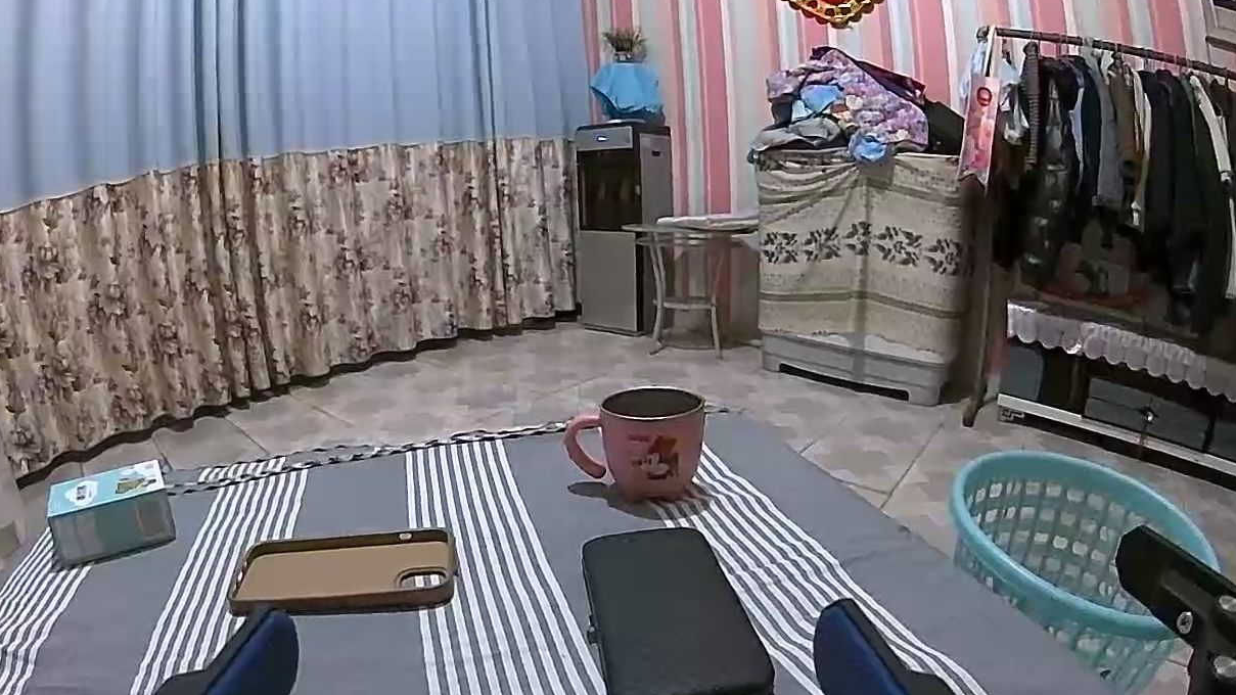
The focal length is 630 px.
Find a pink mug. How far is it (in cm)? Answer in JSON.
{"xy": [651, 425], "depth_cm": 43.7}
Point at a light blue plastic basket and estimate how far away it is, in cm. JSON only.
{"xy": [1043, 522], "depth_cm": 44.5}
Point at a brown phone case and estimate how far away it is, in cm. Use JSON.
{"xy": [345, 573], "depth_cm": 38.6}
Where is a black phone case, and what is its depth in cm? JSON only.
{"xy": [680, 647], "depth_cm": 29.3}
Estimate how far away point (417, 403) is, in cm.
220.1
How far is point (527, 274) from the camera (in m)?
3.049
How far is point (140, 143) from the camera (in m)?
1.709
